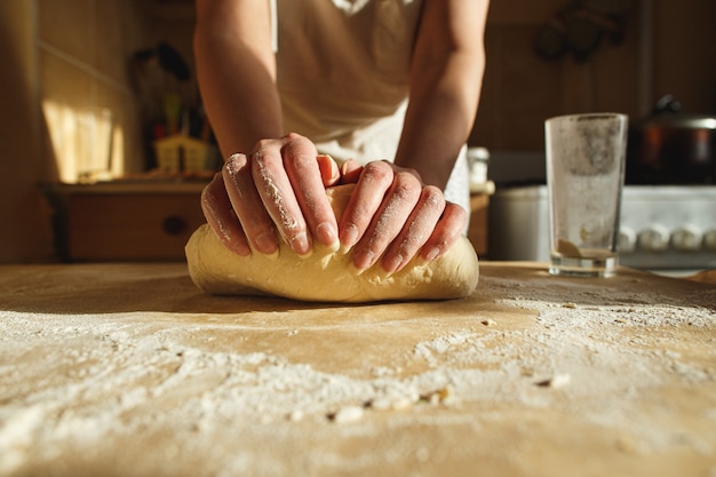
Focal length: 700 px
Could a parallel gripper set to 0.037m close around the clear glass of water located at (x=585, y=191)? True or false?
false
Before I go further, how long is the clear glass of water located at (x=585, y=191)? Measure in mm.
140
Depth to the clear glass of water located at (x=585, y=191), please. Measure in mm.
602
